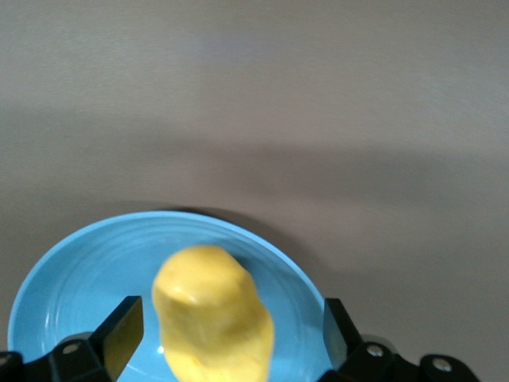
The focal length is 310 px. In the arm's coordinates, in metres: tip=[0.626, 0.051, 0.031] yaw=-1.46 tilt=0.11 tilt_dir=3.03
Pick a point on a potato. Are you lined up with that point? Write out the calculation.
Potato: at (211, 311)
Spot straight below the gripper: (236, 304)
Error right in the picture ≈ -0.010 m
Error up in the picture ≈ 0.006 m (measured parallel to the ground, though from here the point appears below the landing spot)
Picture right, in the arm's axes = (cos(yaw), sin(yaw)) = (cos(-1.46), sin(-1.46)) = (0.111, -0.994)
Picture up, in the arm's axes = (-sin(yaw), cos(yaw)) = (0.994, 0.111)
Move = error right × picture right + error up × picture up = -0.010 × (0.111, -0.994) + 0.006 × (0.994, 0.111) = (0.005, 0.011) m
Goal = tip + move = (0.626, 0.051) + (0.005, 0.011) = (0.631, 0.062) m
Distance to move = √(0.005² + 0.011²) = 0.012 m
Lined up (within 0.02 m)? 0.012 < 0.02, so yes
